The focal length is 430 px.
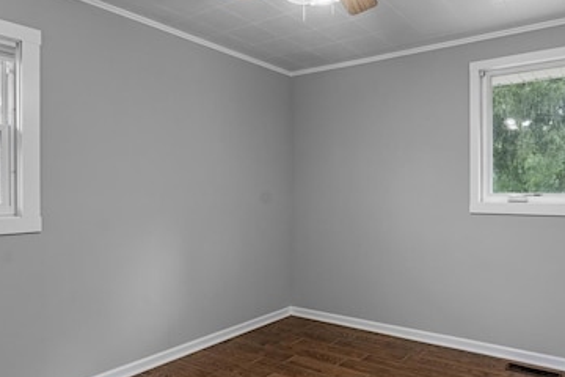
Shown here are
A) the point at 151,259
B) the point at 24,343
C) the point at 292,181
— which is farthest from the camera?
the point at 292,181

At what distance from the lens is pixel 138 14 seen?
3202mm

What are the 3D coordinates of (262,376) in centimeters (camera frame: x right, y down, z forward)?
(-12, 131, 298)

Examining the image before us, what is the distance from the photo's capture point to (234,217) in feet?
12.7

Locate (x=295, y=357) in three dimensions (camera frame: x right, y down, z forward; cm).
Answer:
(12, 131, 329)

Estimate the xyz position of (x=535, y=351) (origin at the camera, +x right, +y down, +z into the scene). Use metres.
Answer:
(1.88, 1.20, 2.88)

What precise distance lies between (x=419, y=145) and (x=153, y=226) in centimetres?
223

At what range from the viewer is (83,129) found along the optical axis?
293 centimetres

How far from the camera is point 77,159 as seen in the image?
2906 millimetres

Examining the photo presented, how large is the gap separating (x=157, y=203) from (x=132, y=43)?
44.7 inches

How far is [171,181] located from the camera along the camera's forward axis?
3409mm

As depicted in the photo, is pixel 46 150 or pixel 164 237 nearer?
pixel 46 150

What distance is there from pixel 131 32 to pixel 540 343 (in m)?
3.68

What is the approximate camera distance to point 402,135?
12.0 ft

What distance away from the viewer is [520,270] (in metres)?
2.97

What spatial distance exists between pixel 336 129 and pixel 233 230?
4.48 feet

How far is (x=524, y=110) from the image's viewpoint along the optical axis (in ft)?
10.1

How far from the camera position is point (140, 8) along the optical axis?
122 inches

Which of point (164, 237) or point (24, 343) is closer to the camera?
point (24, 343)

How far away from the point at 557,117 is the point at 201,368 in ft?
10.5

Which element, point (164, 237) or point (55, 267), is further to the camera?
point (164, 237)

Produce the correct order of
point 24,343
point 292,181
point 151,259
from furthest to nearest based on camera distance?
point 292,181 > point 151,259 > point 24,343

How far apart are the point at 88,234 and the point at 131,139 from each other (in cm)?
71
